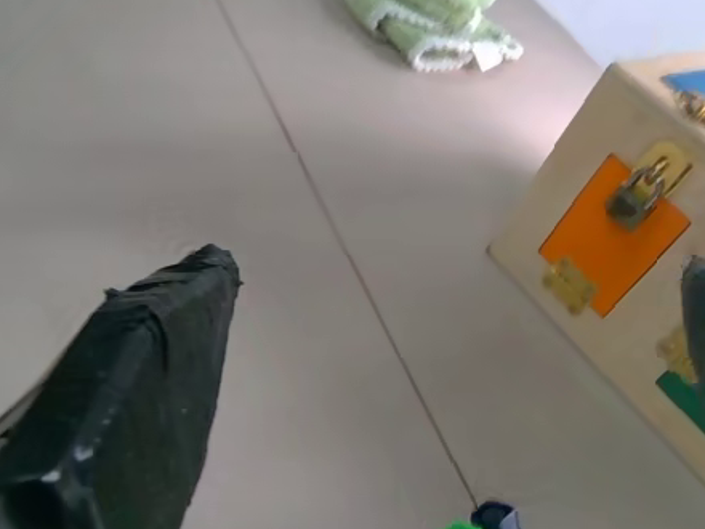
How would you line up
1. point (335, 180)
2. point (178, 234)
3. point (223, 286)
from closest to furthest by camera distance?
point (223, 286) < point (178, 234) < point (335, 180)

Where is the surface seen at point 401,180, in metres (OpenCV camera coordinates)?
(0.030, -0.051, 0.379)

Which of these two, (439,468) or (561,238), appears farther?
(561,238)

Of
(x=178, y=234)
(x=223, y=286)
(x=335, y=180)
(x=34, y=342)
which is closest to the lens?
(x=223, y=286)

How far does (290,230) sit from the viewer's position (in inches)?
12.64

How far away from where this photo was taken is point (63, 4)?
387 mm

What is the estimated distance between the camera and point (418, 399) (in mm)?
277

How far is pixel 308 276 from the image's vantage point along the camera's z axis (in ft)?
0.997

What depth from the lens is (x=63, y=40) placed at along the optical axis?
0.363m

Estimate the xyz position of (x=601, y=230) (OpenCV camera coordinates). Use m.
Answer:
(0.121, -0.017, 0.298)

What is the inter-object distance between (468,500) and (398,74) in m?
0.322

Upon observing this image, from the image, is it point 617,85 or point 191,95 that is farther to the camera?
point 191,95

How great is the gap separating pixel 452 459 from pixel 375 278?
9.7 centimetres

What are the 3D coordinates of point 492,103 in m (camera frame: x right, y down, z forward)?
(0.111, -0.126, 0.486)

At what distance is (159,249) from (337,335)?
0.087 meters

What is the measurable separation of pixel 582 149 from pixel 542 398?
121mm

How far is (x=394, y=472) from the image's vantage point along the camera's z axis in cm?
25.0

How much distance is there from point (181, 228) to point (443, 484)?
0.526 feet

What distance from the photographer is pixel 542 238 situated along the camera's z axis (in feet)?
1.072

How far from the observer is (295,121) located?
1.261ft

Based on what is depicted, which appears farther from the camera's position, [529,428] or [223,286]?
[529,428]

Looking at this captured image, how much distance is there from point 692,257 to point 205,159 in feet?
0.790

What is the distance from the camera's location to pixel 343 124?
0.399 meters
